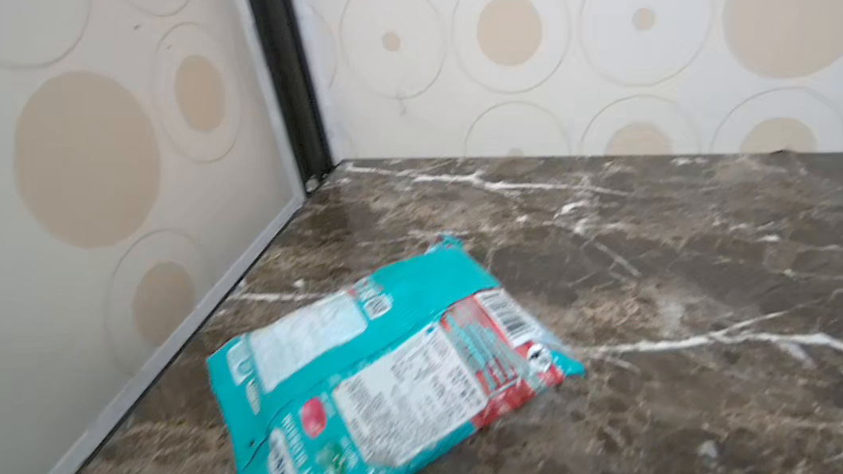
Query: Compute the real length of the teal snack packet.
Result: 15.2 cm.
